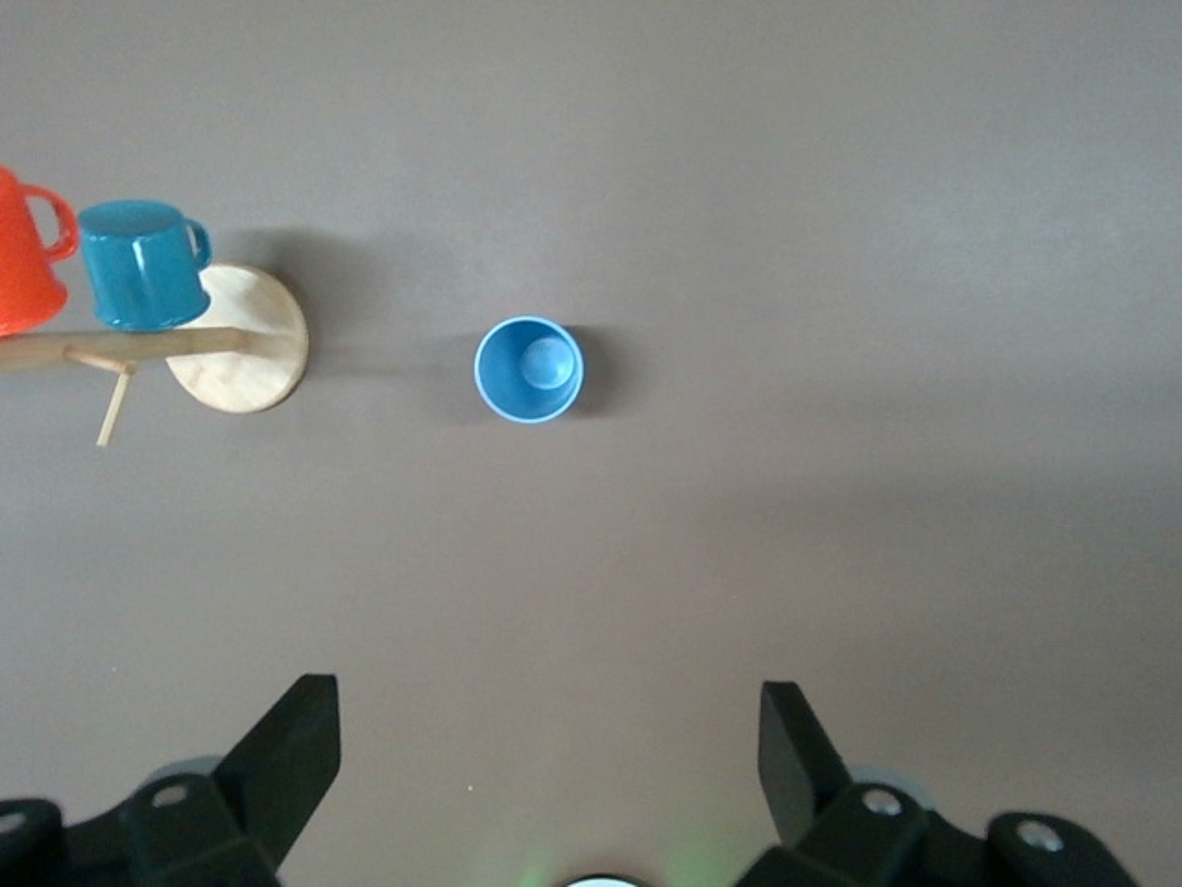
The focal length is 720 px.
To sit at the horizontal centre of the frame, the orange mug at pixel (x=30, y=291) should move right.
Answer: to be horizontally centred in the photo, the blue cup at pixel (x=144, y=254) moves right.
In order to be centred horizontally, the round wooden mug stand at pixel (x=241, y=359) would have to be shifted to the right.
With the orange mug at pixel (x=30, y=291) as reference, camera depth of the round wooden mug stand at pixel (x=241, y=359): farther.
